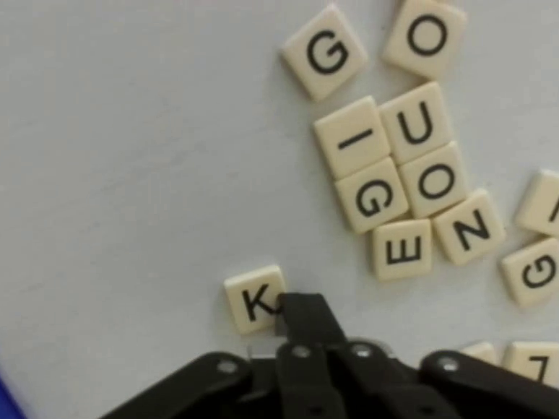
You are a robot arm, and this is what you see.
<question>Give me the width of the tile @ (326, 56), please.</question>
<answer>2.0 cm.</answer>
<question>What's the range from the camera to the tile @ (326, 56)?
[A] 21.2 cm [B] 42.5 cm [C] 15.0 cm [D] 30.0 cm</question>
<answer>C</answer>
